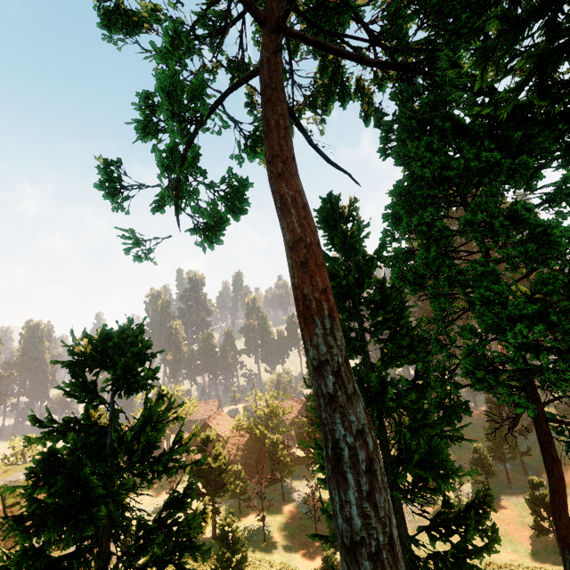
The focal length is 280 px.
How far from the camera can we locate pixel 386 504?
20.1ft

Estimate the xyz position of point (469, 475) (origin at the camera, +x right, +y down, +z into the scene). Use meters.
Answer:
(6.25, 6.43, 9.64)

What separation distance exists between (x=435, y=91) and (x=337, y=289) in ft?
36.0

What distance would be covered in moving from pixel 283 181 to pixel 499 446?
161 feet

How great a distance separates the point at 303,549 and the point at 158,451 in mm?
54816

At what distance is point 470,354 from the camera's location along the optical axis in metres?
12.6

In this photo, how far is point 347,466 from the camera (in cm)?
625

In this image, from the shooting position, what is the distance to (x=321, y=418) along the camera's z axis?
6.95 metres

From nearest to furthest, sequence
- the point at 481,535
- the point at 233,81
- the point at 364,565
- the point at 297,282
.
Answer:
the point at 364,565 → the point at 297,282 → the point at 481,535 → the point at 233,81

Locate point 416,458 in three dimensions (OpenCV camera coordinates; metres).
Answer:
(4.63, 6.10, 10.04)

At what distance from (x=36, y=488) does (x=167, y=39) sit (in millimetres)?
17928

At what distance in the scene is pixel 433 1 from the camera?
14.2 m

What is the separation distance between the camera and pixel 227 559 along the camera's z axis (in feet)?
69.6

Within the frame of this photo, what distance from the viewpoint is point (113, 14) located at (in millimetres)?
17016

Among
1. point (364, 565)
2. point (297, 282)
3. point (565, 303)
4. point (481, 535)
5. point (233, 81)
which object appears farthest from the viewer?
point (233, 81)

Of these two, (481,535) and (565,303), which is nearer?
(565,303)

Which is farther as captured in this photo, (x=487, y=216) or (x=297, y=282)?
(x=487, y=216)

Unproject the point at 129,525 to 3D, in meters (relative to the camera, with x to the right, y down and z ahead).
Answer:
(-7.57, 11.74, 13.88)

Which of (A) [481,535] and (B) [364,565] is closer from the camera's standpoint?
(B) [364,565]

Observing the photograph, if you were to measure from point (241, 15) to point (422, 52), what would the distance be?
38.0 ft

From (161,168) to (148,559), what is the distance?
17.3m

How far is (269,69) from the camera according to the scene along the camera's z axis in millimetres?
11508

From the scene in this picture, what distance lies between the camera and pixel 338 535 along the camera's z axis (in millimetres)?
6109
